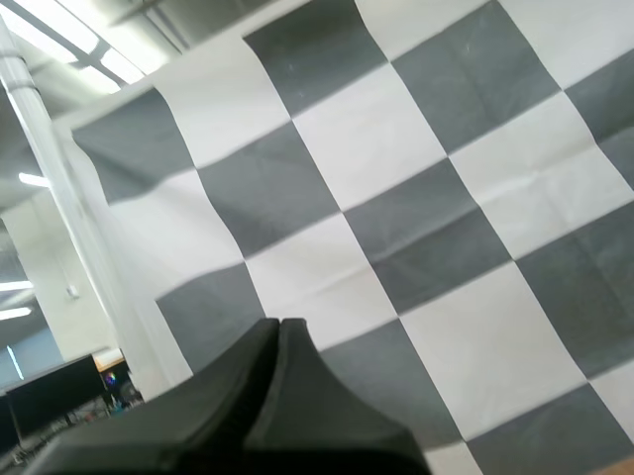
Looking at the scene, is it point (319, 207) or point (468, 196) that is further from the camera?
point (319, 207)

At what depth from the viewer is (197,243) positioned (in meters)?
0.557

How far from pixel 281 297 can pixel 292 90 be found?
0.978 feet

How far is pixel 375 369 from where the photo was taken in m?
0.484

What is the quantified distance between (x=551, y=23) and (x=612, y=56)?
0.083 meters

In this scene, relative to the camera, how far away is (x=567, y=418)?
0.428 meters

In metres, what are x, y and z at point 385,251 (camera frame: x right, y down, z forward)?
(0.080, 0.020, 0.503)

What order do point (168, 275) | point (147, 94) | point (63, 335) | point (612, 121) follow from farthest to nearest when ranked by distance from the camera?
point (63, 335)
point (147, 94)
point (168, 275)
point (612, 121)

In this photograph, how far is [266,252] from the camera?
536 millimetres

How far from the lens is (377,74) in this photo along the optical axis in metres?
0.533

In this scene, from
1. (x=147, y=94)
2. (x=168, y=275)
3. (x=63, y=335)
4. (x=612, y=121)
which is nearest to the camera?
(x=612, y=121)

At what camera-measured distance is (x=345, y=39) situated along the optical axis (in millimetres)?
548

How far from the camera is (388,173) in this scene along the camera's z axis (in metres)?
0.517

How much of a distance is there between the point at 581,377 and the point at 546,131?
296 mm

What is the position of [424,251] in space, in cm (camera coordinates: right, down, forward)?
(12.9, 1.9, 49.4)

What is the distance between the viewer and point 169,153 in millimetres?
582

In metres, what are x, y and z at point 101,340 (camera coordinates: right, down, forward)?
(-2.411, 1.132, 4.138)

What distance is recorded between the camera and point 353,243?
0.513m

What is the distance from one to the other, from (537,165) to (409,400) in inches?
13.04

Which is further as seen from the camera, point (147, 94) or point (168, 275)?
point (147, 94)

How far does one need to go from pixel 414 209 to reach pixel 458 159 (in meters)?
0.085

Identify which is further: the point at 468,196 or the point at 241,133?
the point at 241,133

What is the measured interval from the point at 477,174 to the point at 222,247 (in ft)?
1.181
